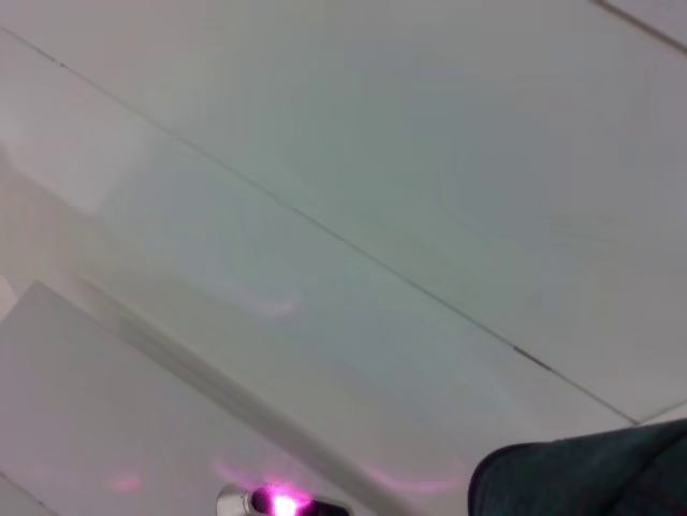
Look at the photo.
Is the spot at pixel (670,123) farther from the camera than the spot at pixel (53,163), or is it the other way around? the spot at pixel (53,163)
checking depth order, the spot at pixel (46,126) or the spot at pixel (171,27) nearer the camera? the spot at pixel (171,27)
What depth would a depth sensor at the camera report for the spot at pixel (501,415)? 782 millimeters
does the spot at pixel (633,197) sit further than 800 millimeters away from the lens no
Estimate the distance from the camera to the spot at pixel (133,168). 831 millimeters
What's the 3D distance the spot at pixel (670,123) to the spot at pixel (133,168)? 636 millimeters
how far between the spot at pixel (53,163) and the spot at pixel (171,27) 475 millimeters
